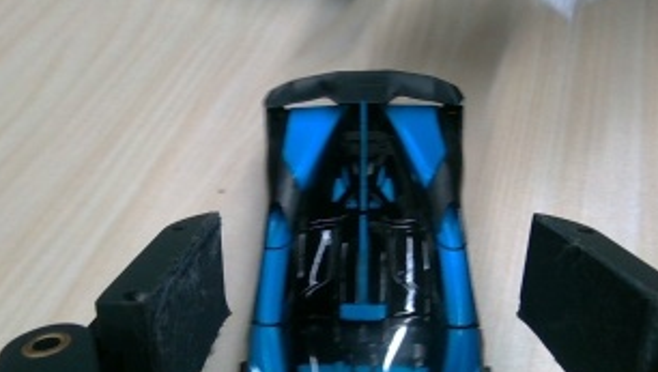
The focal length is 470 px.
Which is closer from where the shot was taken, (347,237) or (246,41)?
(347,237)

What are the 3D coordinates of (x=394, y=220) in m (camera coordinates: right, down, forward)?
(0.020, 0.010, 0.141)

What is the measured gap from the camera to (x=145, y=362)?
0.215 feet

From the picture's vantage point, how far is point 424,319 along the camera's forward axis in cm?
12.5

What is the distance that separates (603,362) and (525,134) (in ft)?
0.44

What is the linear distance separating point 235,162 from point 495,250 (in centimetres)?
10.6

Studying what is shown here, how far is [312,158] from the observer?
0.499 feet

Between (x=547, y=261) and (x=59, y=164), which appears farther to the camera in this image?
(x=59, y=164)

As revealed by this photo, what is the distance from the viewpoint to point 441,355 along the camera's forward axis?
0.12 m

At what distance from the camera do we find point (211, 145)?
19.8 centimetres

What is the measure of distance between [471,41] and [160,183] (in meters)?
0.15

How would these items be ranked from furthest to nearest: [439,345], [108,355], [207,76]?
[207,76]
[439,345]
[108,355]

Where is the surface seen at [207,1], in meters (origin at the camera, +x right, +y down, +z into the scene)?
(-0.064, -0.098, 0.254)

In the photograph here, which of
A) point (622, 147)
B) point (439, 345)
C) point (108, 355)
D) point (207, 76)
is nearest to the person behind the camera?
point (108, 355)

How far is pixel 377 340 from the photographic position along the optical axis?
12.2cm

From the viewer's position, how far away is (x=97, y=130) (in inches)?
8.12

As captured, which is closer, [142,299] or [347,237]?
[142,299]

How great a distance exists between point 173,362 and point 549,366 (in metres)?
0.12

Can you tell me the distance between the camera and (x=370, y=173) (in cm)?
14.8

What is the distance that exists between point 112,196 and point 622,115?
0.21 meters

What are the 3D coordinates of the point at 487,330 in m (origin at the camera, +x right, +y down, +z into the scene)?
(0.051, 0.046, 0.147)

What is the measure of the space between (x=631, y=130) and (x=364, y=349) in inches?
5.80

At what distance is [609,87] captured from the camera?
202 mm
